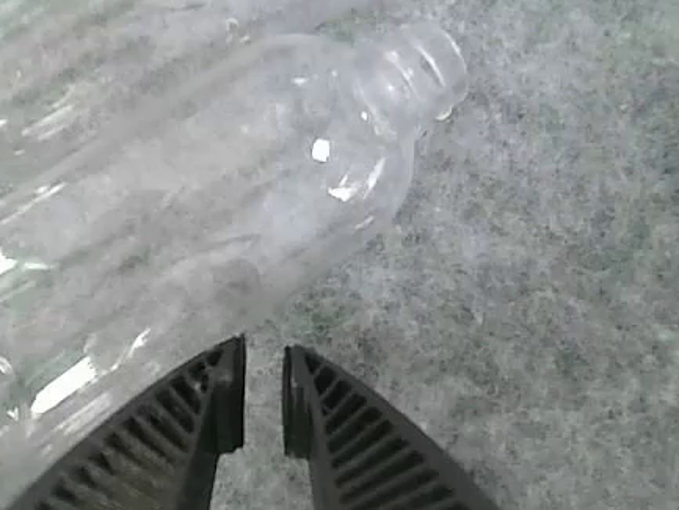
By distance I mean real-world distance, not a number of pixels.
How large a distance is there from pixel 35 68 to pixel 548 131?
0.11 metres

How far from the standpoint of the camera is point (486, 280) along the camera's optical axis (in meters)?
0.15

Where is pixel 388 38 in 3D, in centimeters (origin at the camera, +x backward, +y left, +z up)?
(-16.1, -1.1, 4.9)

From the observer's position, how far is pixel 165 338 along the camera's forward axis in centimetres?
14.3

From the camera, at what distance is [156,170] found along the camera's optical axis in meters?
0.15

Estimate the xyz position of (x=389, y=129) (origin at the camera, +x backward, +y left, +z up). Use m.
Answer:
(-0.156, -0.011, 0.028)

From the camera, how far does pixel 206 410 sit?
107 mm

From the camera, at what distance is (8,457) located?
5.34 inches

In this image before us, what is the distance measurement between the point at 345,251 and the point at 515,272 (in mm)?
36

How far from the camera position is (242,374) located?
121mm

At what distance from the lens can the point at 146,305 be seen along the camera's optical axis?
0.471 feet

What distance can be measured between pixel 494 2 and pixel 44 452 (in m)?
0.14

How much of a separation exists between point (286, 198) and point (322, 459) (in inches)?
2.53

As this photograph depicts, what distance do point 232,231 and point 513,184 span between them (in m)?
0.06

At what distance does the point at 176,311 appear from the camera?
5.66 inches

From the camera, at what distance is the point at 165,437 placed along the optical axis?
103mm

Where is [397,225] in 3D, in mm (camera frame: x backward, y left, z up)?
(-151, -12, 6)

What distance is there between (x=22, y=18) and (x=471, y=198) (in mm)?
107
